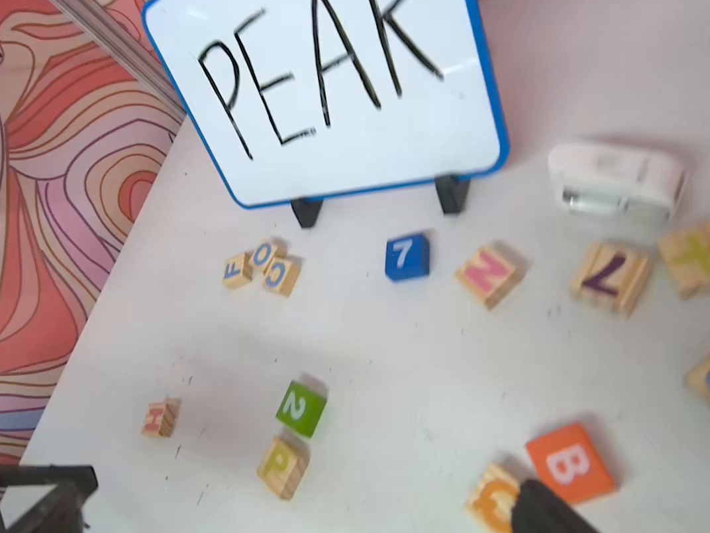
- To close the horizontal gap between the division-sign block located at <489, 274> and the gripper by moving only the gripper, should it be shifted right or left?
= right
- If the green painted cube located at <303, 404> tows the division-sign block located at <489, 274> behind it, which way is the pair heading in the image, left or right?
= left
